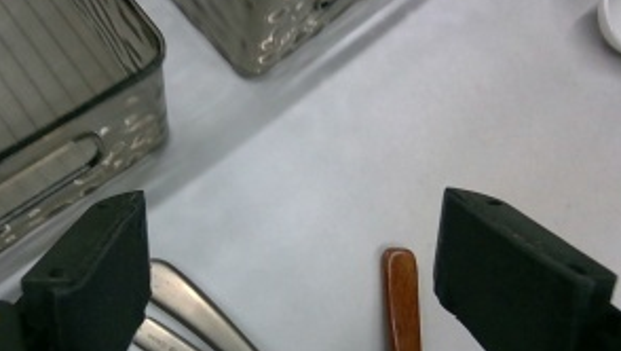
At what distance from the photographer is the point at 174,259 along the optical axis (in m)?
0.200

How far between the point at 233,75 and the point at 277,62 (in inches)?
0.91

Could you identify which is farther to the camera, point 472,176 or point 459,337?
point 472,176

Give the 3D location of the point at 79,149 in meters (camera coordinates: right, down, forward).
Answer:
(-0.080, -0.009, 0.150)

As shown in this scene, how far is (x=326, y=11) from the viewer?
0.729 ft

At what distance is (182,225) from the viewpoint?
205 millimetres

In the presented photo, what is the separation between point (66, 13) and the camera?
216 mm

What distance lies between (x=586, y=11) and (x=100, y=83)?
0.279m

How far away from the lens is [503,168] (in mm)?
252

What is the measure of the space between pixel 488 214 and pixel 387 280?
13.6 centimetres

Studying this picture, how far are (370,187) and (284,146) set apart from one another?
47mm

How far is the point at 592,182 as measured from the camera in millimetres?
261

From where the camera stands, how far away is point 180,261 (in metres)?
0.201

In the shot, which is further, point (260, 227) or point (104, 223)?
point (260, 227)

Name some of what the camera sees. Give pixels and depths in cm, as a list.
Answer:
- forks [233,347]: 19.3 cm

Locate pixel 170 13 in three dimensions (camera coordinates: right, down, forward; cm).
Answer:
(-7.2, -8.3, 23.0)

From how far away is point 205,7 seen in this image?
0.675ft

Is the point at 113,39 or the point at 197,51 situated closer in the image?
the point at 113,39
